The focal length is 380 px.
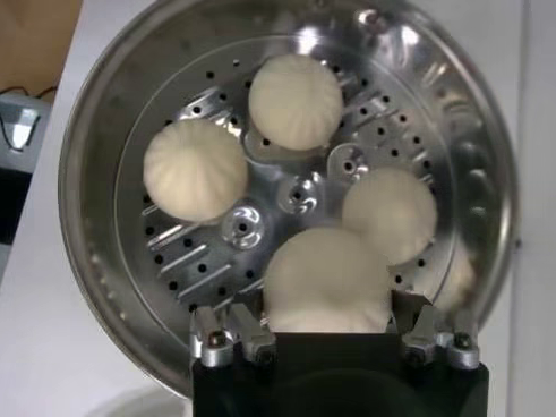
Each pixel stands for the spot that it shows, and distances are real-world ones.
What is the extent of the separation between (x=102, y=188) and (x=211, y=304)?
0.11 metres

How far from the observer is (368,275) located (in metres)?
0.22

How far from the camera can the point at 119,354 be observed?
1.376ft

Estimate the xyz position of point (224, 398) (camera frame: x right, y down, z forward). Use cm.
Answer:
(-1.8, 6.4, 12.8)

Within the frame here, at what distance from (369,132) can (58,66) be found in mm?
1232

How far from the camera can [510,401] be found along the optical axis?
0.43 metres

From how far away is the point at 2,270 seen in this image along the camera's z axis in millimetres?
920

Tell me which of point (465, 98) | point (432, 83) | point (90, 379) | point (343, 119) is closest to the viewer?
point (465, 98)

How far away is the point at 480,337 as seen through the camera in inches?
17.68

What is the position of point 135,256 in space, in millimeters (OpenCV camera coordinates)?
(-104, 35, 285)

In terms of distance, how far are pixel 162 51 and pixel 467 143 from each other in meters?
0.24

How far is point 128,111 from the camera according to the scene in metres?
0.28

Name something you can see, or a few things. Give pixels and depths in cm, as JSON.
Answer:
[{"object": "basket", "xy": [102, 147], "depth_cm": 26.1}]

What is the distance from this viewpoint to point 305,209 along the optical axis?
1.008 feet

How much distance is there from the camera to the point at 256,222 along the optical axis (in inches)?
11.94

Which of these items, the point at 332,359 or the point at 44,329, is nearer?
the point at 332,359

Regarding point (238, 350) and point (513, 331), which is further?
point (513, 331)

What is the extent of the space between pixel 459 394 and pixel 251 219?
0.666 ft
